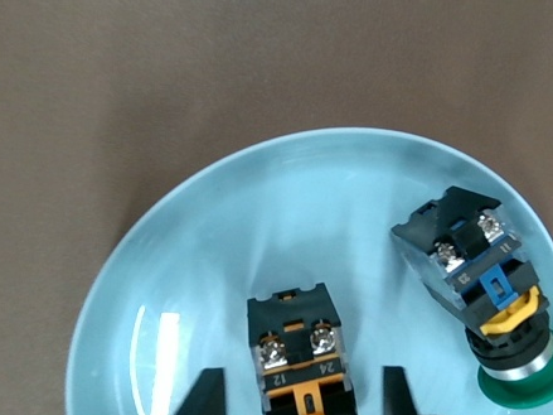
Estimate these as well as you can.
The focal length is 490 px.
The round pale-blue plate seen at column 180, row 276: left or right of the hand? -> Left
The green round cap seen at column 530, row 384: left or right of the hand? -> Right
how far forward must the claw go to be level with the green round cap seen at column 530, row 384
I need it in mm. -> 12 millimeters
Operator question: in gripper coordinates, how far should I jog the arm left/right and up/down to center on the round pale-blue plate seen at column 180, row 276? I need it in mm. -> Left 44 millimeters, up 37 millimeters
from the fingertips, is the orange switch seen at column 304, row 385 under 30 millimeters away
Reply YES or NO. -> YES
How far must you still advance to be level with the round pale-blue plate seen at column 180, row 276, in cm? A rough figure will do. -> 1 centimeter
